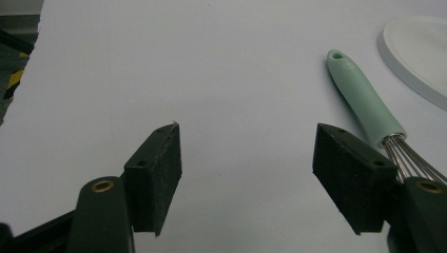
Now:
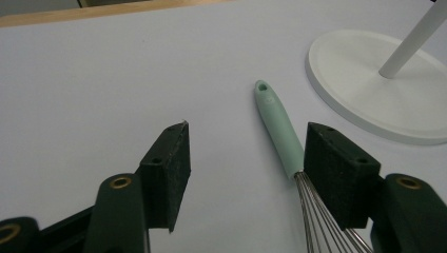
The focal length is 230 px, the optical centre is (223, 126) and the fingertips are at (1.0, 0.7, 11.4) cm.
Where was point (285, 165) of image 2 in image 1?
[368, 130]
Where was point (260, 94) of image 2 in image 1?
[336, 61]
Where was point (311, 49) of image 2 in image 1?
[385, 29]
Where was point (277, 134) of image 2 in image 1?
[359, 98]
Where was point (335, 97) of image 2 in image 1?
[418, 76]
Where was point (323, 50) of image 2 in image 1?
[398, 31]
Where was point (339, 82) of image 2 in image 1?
[420, 63]
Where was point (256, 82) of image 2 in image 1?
[329, 52]
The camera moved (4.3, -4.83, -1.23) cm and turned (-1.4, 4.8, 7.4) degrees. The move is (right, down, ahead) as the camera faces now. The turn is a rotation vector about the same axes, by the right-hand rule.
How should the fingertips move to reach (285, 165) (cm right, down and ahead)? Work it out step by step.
Match in image 1: (368, 130)
Lens distortion: small
Corrected for the turn = (368, 130) rotated by (1.4, -4.8, -7.4) degrees = (342, 108)
Parallax in x = 342 - 285 = 57 px
Pixels from centre = 342 - 223 = 119 px
Depth = (focal length · move right - pixels from centre · move ahead) / parallax = (230 · 4.3 - 119 · (-1.23)) / 57 = (989 - (-146.37)) / 57 = 1135.37 / 57 = 19.9 cm
Right of the camera = (x - centre x) · depth / focal length = (285 - 223) · 19.9 / 230 = 5.4 cm
Down from the camera = (y - centre y) · depth / focal length = (165 - 126) · 19.9 / 230 = 3.4 cm
Offset = (right, down, depth) - fingertips = (5.4, 3.4, 19.9) - (1.0, 0.7, 11.4) = (4.4, 2.7, 8.5) cm
Is that point where the fingertips would close? no
